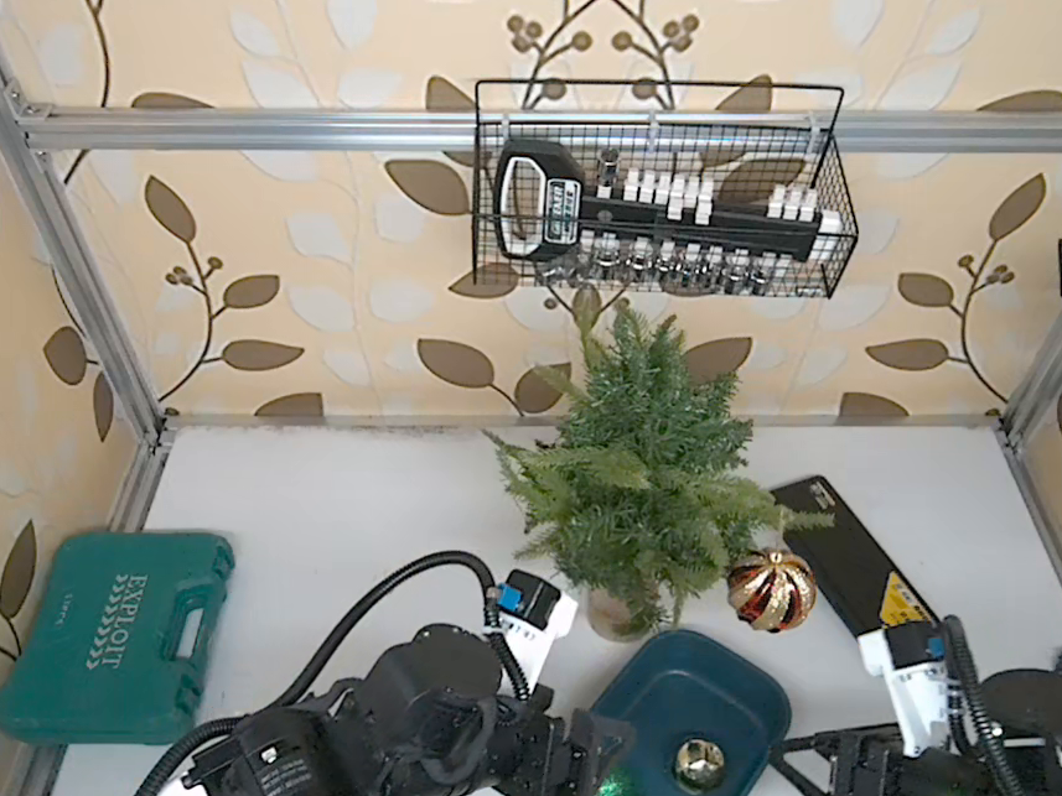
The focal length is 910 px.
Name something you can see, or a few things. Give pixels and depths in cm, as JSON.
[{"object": "black socket tool set", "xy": [554, 203], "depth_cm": 85.9}]
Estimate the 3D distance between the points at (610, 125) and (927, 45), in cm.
31.2
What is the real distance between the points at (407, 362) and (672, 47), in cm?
50.2
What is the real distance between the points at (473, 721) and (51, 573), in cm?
72.9
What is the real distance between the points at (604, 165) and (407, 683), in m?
0.55
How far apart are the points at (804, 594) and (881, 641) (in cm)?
12.5
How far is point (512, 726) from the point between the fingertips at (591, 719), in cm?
13.0
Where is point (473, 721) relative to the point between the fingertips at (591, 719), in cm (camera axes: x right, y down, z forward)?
-7.8, -3.9, -17.6
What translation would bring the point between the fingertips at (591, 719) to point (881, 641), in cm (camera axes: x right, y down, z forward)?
20.7, -6.2, -2.4
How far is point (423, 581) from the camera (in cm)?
65.2
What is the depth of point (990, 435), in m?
1.24
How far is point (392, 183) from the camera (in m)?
1.01
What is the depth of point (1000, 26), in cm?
87.1
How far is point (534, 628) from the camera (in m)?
0.59
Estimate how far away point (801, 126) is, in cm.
92.1
